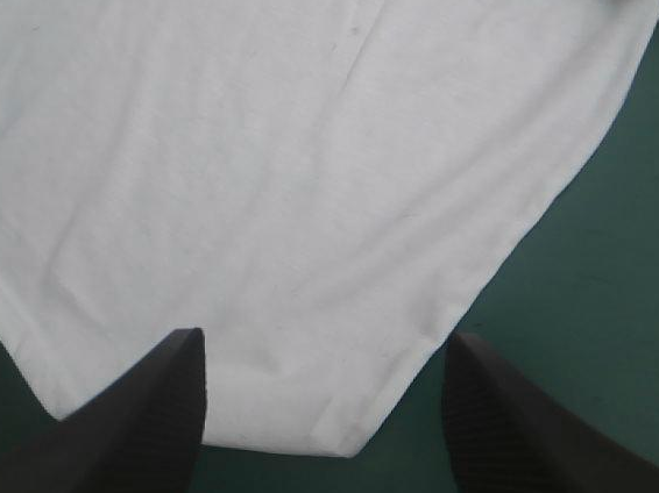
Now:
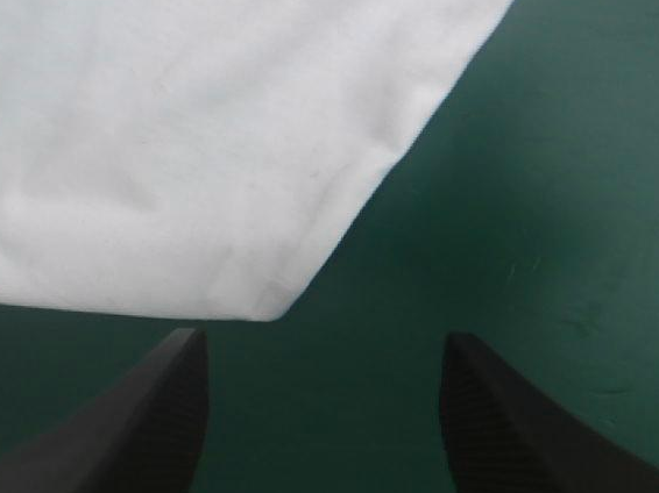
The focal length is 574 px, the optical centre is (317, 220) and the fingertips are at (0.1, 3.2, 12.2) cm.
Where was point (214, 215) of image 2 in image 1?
[320, 377]
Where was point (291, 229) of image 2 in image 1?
[369, 388]
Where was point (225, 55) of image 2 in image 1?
[335, 279]
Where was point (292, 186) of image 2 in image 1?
[371, 361]
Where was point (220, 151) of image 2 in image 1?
[327, 337]
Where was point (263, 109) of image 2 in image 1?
[355, 313]
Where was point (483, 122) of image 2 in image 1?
[487, 328]
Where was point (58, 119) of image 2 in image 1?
[223, 312]
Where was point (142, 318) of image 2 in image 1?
[261, 452]
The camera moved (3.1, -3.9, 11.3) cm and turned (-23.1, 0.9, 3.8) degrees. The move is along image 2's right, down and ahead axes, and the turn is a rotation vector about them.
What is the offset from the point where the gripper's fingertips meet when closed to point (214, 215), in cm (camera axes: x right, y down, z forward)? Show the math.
Same point in image 1: (320, 377)
Lens distortion: small
Corrected for the turn = (320, 377) rotated by (23.1, -0.9, -3.8) degrees = (313, 141)
Parallax in x = 313 - 214 = 99 px
Pixels from centre = 313 - 317 = -4 px
Depth = (focal length * move right - pixels from centre * move ahead) / parallax = (574 * 3.1 - (-4) * 11.3) / 99 = (1779.4 - (-45.2)) / 99 = 1824.6 / 99 = 18.4 cm
Right of the camera = (x - centre x) * depth / focal length = (214 - 317) * 18.4 / 574 = -3.3 cm
Down from the camera = (y - centre y) * depth / focal length = (215 - 220) * 18.4 / 574 = -0.2 cm
From the fingertips = (right, down, depth) - fingertips = (-3.3, -0.2, 18.4) - (0.1, 3.2, 12.2) = (-3.4, -3.4, 6.2) cm
Would closing now pinch that exact spot? no
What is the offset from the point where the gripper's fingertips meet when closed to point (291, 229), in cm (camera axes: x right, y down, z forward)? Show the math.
Same point in image 1: (369, 388)
Lens distortion: small
Corrected for the turn = (369, 388) rotated by (23.1, -0.9, -3.8) degrees = (361, 148)
Parallax in y = 148 - 229 = -81 px
Pixels from centre = 148 - 220 = -72 px
Depth = (focal length * move down - pixels from centre * move ahead) / parallax = (574 * (-3.9) - (-72) * 11.3) / (-81) = (-2238.6 - (-813.6)) / (-81) = -1425 / (-81) = 17.6 cm
Right of the camera = (x - centre x) * depth / focal length = (291 - 317) * 17.6 / 574 = -0.8 cm
Down from the camera = (y - centre y) * depth / focal length = (229 - 220) * 17.6 / 574 = 0.3 cm
From the fingertips = (right, down, depth) - fingertips = (-0.8, 0.3, 17.6) - (0.1, 3.2, 12.2) = (-0.9, -2.9, 5.4) cm
Would closing now pinch that exact spot? no
